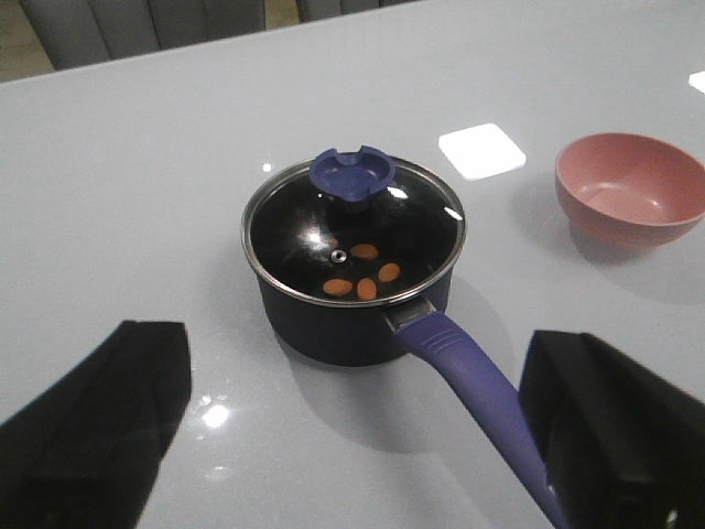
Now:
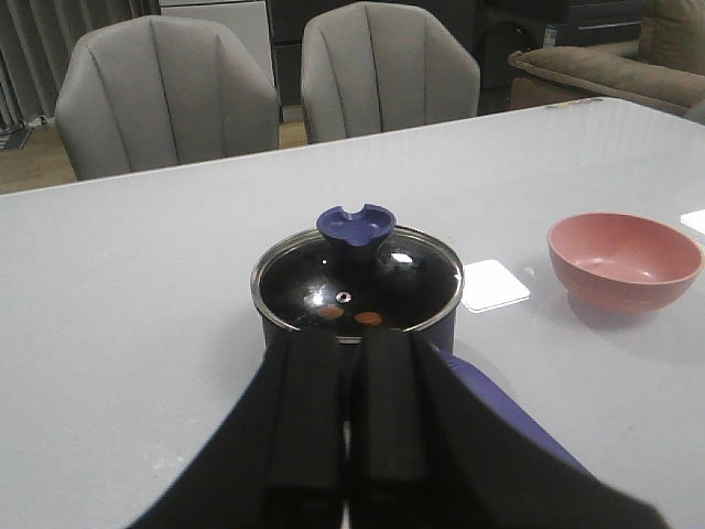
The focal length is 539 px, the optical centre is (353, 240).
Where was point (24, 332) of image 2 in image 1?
[16, 263]
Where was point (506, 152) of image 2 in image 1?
[517, 38]
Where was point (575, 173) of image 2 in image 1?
[591, 67]
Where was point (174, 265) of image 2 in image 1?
[162, 183]
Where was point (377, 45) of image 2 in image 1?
out of view
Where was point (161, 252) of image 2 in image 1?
[147, 168]
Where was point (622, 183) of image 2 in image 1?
[641, 81]
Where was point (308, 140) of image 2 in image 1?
[300, 13]
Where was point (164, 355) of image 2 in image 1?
[160, 291]
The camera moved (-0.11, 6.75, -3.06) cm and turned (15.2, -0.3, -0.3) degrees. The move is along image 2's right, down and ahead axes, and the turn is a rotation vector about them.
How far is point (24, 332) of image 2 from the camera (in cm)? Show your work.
Same point in image 1: (16, 263)
Lens distortion: small
With the camera's turn undone = (16, 263) rotated by (-15.2, 0.3, 0.3) degrees = (3, 409)
Disparity in y = 409 - 332 = 77 px
Pixels from centre = 409 - 240 = 169 px
Depth = (focal length * move down - pixels from centre * move ahead) / disparity = (539 * 6.75 - 169 * (-3.06)) / 77 = (3638.25 - (-517.14)) / 77 = 4155.39 / 77 = 54.0 cm
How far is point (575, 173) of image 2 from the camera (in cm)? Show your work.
Same point in image 1: (591, 67)
Lens distortion: small
With the camera's turn undone = (591, 67) rotated by (-15.2, 0.3, 0.3) degrees = (584, 217)
Disparity in y = 217 - 173 = 44 px
Pixels from centre = 217 - 240 = -23 px
Depth = (focal length * move down - pixels from centre * move ahead) / disparity = (539 * 6.75 - (-23) * (-3.06)) / 44 = (3638.25 - 70.38) / 44 = 3567.87 / 44 = 81.1 cm
